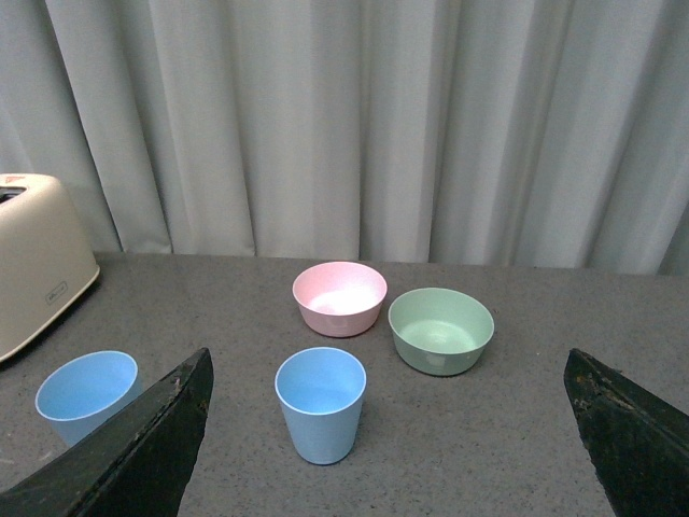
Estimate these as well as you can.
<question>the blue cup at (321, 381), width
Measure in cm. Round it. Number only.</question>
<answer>7</answer>
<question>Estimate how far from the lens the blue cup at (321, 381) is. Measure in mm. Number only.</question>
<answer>412</answer>
